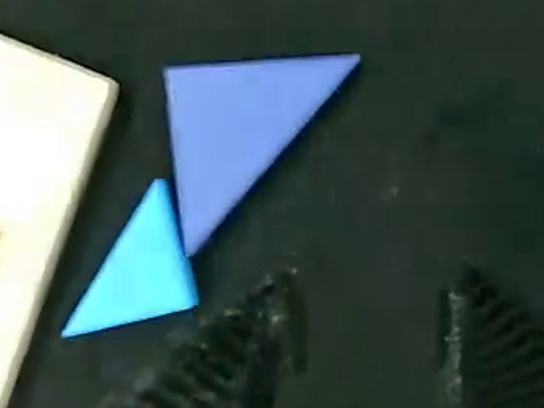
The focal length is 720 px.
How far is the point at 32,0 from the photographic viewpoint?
0.605ft

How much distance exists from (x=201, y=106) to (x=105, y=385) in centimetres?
8.0

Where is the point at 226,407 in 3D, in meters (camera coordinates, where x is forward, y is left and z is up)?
(0.097, 0.006, -0.027)

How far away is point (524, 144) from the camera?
18.7cm

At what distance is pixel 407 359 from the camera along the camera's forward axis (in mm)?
197

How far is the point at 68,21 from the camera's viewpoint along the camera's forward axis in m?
0.185

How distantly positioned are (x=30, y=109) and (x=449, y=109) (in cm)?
10.5

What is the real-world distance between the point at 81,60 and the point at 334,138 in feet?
0.218

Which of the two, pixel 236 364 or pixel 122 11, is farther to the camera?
pixel 122 11

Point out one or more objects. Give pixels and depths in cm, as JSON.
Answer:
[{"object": "light blue triangle", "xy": [143, 269], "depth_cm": 18.8}, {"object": "tray", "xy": [22, 125], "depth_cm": 18.5}, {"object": "dark blue triangle", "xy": [238, 116], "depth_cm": 18.0}]

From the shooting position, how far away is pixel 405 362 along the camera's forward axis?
0.647 feet

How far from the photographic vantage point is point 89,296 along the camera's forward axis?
193 mm

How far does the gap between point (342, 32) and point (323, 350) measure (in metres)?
0.086

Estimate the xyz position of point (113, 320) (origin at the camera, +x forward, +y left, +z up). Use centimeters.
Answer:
(19.1, 4.0, -3.0)

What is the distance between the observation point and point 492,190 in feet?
0.620

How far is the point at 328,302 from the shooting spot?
19.5cm

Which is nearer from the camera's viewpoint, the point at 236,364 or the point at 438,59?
the point at 236,364

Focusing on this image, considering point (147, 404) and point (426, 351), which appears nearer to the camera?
point (147, 404)
